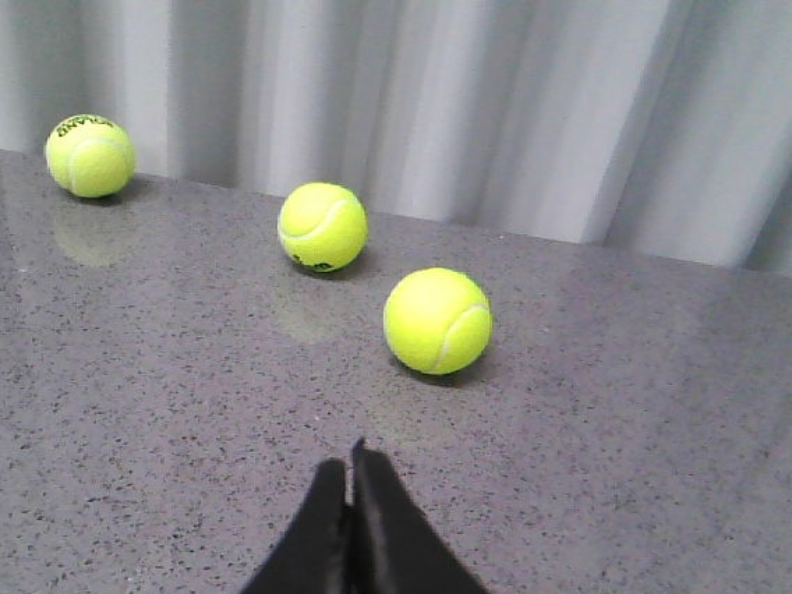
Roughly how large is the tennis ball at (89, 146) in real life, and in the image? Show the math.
Real size ≈ 6.5 cm
Opposite edges: (89, 115), (89, 197)
Size in the image = 197 - 115 = 82 px
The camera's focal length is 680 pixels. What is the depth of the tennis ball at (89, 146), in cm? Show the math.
Depth = focal length × real size / size in the image = 680 × 6.5 / 82 = 53.9 cm
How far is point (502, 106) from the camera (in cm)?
61.6
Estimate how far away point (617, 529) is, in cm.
34.7
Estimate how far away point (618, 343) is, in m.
0.503
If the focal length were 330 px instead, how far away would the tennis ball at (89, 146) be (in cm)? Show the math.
Depth = focal length × real size / size in the image = 330 × 6.5 / 82 = 26.2 cm
